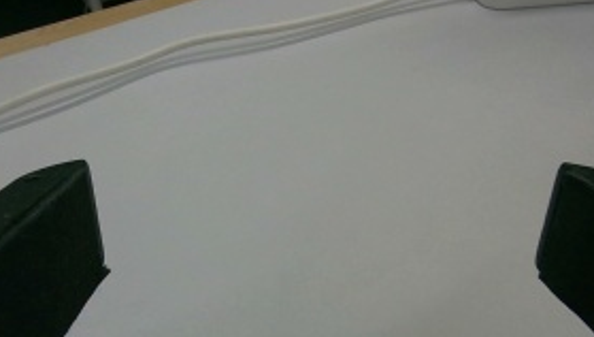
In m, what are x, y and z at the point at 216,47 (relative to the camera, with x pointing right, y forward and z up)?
(-0.067, 0.386, 0.098)

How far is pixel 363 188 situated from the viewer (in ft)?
0.82

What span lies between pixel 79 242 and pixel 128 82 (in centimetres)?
29.9

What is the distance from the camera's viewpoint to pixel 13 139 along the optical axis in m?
0.30

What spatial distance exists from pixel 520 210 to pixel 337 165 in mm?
98

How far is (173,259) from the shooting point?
219 millimetres

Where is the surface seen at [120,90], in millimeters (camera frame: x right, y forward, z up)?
(-131, 343, 57)

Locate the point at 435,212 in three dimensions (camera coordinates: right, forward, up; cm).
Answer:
(7.0, 23.5, -2.2)

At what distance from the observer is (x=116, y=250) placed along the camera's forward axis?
225 millimetres

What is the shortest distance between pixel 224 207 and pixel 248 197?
0.01m

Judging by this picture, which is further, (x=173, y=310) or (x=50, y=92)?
(x=50, y=92)

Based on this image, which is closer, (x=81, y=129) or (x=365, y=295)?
(x=365, y=295)

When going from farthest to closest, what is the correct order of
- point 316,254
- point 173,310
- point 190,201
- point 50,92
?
point 50,92 > point 190,201 > point 316,254 > point 173,310

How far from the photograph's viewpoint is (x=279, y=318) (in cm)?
19.2

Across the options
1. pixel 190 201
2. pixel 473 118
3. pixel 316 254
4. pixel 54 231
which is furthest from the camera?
pixel 473 118

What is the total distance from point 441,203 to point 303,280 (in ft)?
0.28

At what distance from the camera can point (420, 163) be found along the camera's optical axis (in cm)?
26.5

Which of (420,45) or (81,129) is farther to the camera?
(420,45)

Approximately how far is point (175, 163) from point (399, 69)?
17.7 cm

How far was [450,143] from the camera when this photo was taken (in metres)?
0.28

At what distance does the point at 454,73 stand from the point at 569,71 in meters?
0.08

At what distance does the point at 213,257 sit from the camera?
219 mm

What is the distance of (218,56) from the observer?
0.38m
